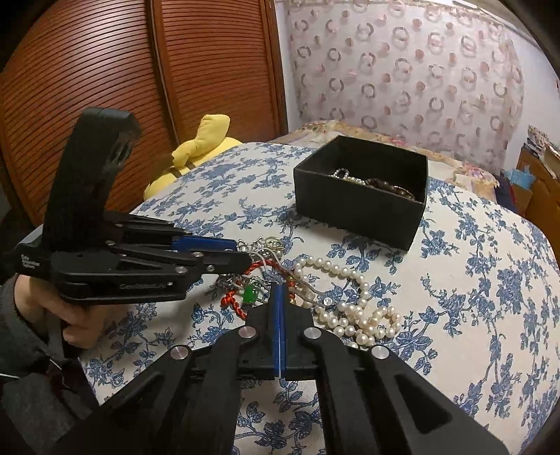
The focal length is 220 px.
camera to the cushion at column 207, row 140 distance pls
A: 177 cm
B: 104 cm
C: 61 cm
C
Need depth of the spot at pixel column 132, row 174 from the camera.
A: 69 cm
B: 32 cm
A
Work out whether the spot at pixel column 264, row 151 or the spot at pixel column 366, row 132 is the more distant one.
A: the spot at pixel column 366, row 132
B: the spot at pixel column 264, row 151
A
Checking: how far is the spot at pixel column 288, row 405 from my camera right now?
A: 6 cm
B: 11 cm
B
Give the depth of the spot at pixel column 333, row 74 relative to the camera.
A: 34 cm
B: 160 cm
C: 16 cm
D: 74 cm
B
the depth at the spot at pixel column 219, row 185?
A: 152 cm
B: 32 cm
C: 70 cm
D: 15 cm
B
